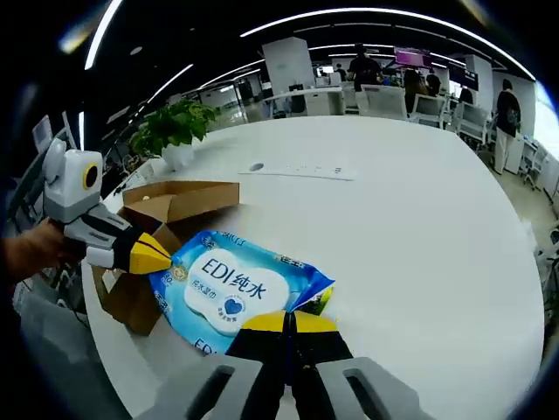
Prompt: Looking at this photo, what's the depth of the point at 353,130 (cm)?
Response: I'd say 57.2 cm.

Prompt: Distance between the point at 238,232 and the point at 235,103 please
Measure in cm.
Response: Just about 629.5 cm.

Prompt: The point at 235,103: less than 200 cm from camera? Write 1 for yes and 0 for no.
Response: 0

